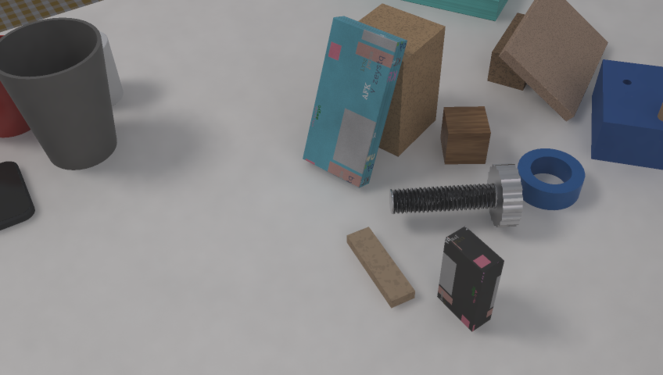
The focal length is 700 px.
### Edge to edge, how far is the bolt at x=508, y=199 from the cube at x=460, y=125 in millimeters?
roughly 36 mm

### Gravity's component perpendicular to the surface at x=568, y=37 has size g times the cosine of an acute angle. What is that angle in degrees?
roughly 35 degrees

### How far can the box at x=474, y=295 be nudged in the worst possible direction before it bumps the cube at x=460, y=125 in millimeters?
roughly 127 mm

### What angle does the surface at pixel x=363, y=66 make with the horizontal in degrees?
roughly 67 degrees

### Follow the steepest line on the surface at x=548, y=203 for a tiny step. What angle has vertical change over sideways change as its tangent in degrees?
roughly 90 degrees

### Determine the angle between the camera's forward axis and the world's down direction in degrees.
roughly 45 degrees

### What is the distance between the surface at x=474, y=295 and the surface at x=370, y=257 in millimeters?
roughly 90 mm

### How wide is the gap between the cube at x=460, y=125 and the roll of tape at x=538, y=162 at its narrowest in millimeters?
roughly 28 mm

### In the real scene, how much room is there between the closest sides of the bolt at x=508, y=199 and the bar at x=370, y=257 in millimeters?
roughly 19 mm

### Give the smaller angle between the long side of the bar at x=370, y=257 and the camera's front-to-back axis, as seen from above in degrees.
roughly 25 degrees

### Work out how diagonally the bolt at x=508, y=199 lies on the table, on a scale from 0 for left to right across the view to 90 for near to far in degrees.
roughly 3 degrees

